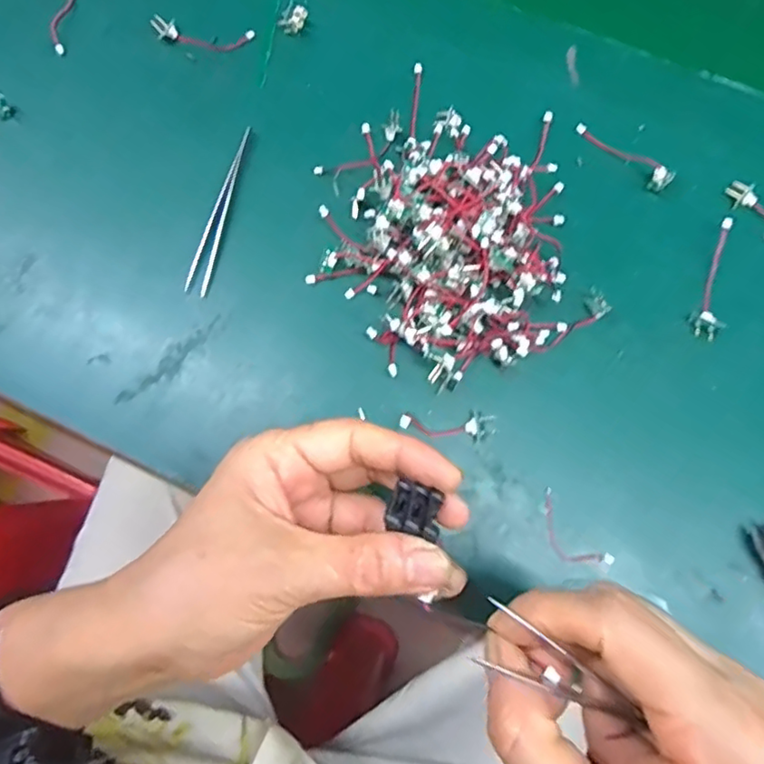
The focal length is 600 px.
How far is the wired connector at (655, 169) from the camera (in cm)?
34.8
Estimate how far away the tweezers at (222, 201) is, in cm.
34.1
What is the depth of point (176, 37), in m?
0.362
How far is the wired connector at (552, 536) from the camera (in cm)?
29.1
